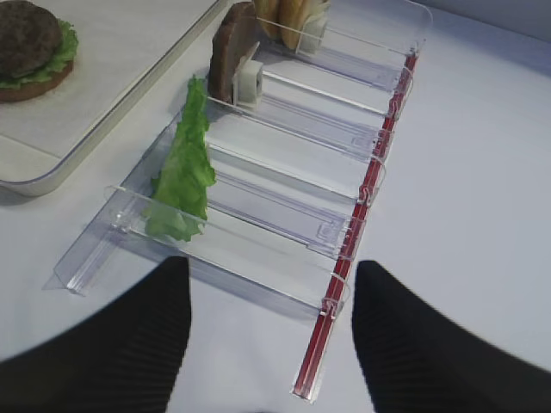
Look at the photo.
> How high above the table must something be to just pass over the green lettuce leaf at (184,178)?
0.097 m
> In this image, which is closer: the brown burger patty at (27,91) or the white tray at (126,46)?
the brown burger patty
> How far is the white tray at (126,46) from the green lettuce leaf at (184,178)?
0.237 m
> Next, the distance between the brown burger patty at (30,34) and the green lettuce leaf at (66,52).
0.032 m
